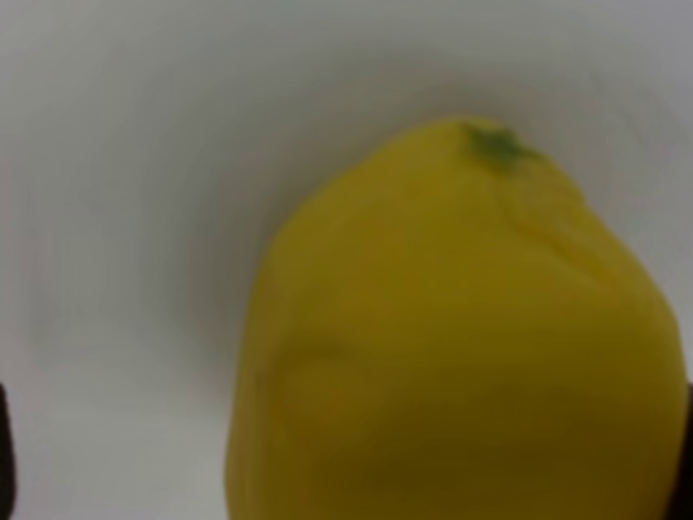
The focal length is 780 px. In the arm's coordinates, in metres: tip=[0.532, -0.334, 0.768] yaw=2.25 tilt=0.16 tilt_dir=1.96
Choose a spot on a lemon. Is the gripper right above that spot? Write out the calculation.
Lemon: pixel (461, 353)
Going straight down, the gripper lands at: (302, 323)
Error right in the image: about 0.010 m
Error up in the image: about 0.029 m (as if seen from straight overhead; perspective puts the point's pixel below the landing spot)
Image right, in the arm's axes = (cos(yaw), sin(yaw)) = (cos(2.25), sin(2.25)) = (-0.628, 0.778)
Image up, in the arm's axes = (-sin(yaw), cos(yaw)) = (-0.778, -0.628)
Move = error right * image right + error up * image up = 0.010 * (-0.628, 0.778) + 0.029 * (-0.778, -0.628) = (-0.029, -0.010) m
Goal = tip + move = (0.532, -0.334) + (-0.029, -0.010) = (0.503, -0.344) m
Length of the move = sqrt((-0.029)^2 + (-0.010)^2) = 0.031 m
Lined up (within 0.02 m)? 0.031 >= 0.02, so no
